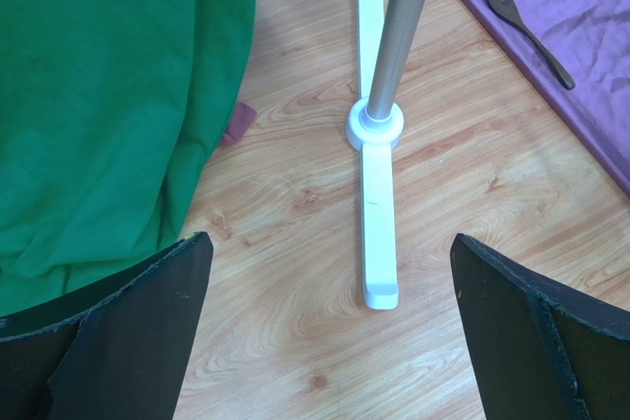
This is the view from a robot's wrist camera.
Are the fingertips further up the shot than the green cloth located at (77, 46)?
No.

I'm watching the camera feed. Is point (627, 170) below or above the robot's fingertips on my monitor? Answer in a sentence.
Point (627, 170) appears above the robot's fingertips in the frame.

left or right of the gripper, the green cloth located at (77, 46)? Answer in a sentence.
Compared with the jaws, the green cloth is off to the left.

